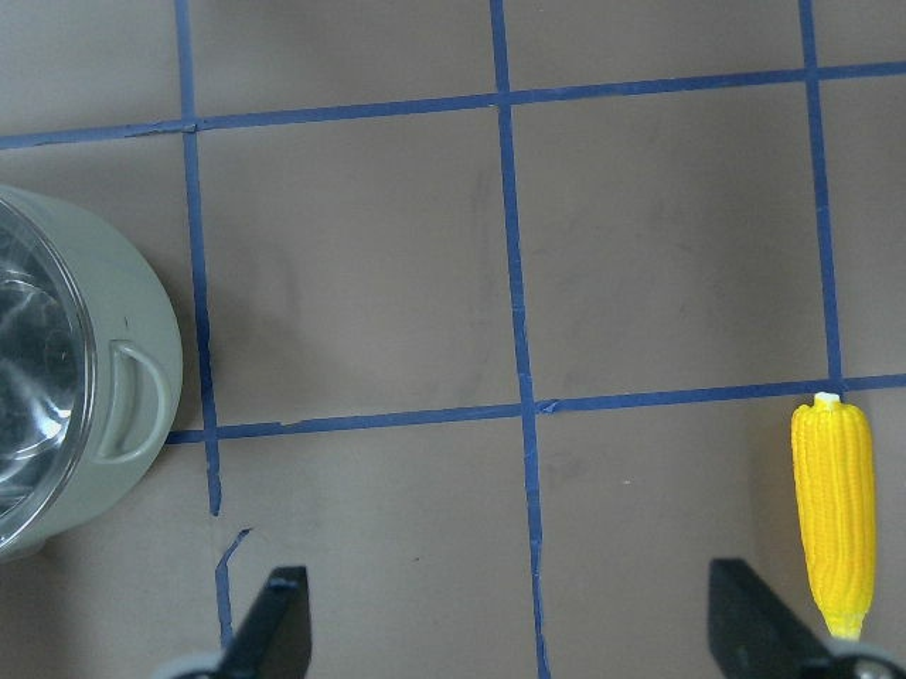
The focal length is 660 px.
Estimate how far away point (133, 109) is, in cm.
50.5
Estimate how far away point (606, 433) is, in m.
0.50
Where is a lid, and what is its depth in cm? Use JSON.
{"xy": [46, 331], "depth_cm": 44.3}
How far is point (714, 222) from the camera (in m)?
0.50
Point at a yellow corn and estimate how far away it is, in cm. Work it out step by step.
Pixel: (831, 434)
Edge pixels: (828, 394), (844, 637)
Size in the image = sqrt((844 - 828)**2 + (637 - 394)**2) = 244 px
True size ~ 17.9 cm
Depth = focal length * true size / size in the image = 660 * 17.9 / 244 = 48.4 cm
